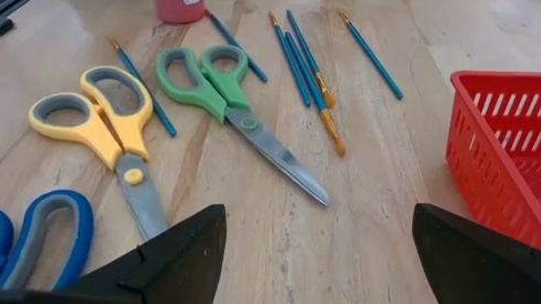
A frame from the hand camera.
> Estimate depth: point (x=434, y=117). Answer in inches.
~10.5 in
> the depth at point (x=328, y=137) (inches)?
~9.7 in
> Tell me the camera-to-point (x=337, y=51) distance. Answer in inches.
~13.2 in
